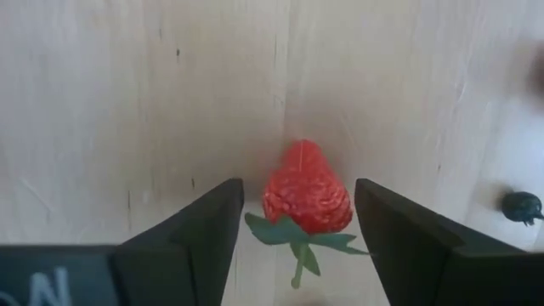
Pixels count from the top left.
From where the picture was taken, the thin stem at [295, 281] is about 12.4 cm away.
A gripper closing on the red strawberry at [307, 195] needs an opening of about 2.7 cm.
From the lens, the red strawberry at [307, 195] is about 8.8 cm away.
